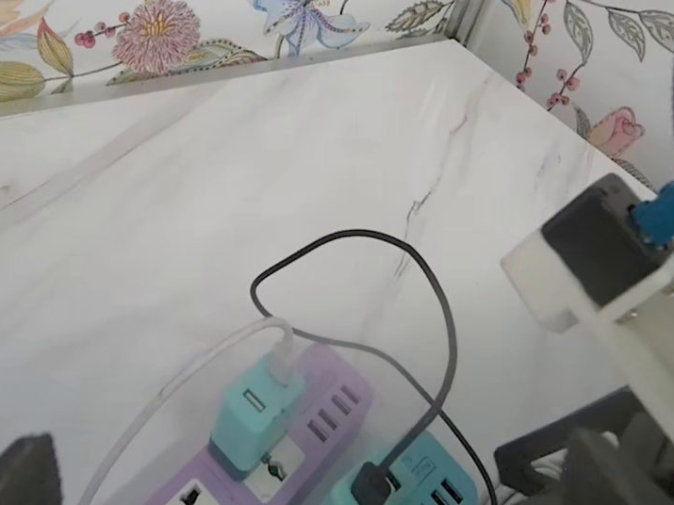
measured depth of pixel (315,414): 38 centimeters
pixel (464,468) z-depth: 38 centimeters
true distance pixel (63,387) to pixel (173,22): 36 centimeters
